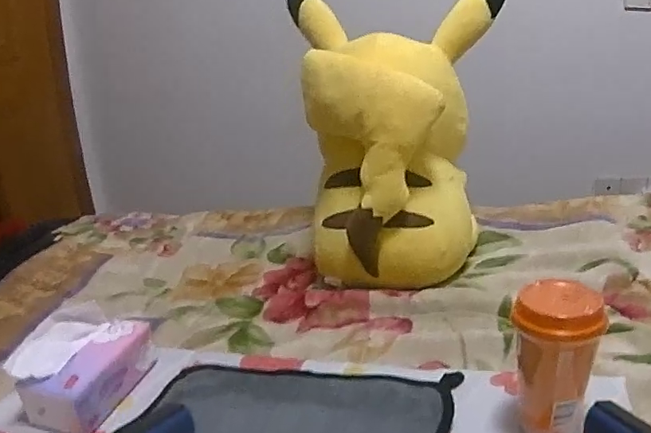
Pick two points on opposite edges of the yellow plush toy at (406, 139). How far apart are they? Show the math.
True size: about 36.1 cm
Opposite edges: (399, 36), (416, 287)
Apparent size = sqrt((416 - 399)^2 + (287 - 36)^2) = 252 px
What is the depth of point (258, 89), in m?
1.821
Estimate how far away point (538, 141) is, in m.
1.754
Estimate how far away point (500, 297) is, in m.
0.803
